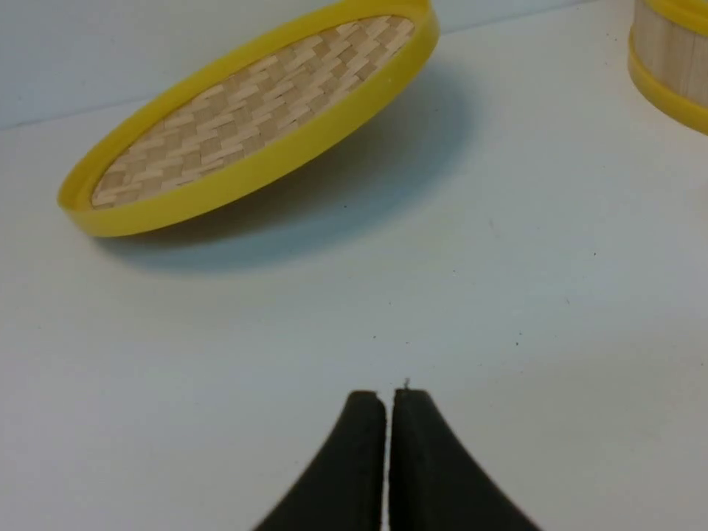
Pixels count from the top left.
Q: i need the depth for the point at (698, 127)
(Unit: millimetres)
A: 389 mm
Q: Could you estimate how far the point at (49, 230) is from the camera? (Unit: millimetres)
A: 430 mm
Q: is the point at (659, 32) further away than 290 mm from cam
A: Yes
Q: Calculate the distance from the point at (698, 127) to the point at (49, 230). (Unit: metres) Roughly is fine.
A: 0.40 m
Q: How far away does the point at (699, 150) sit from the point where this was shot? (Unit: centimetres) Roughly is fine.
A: 38 cm
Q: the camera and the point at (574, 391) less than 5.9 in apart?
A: No
